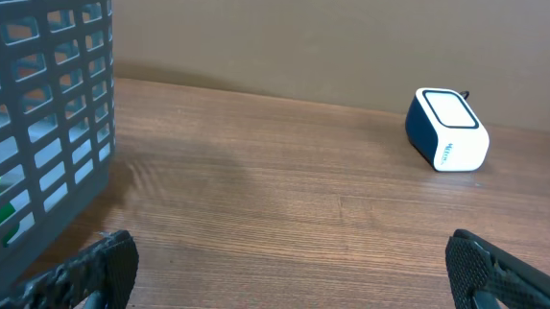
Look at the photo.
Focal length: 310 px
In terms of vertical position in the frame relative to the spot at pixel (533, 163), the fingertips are further down.
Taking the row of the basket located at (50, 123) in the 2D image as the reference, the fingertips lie below it.
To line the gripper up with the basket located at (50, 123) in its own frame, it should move 18 centimetres to the left and 2 centimetres down.
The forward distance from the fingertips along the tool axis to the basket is 14 centimetres.
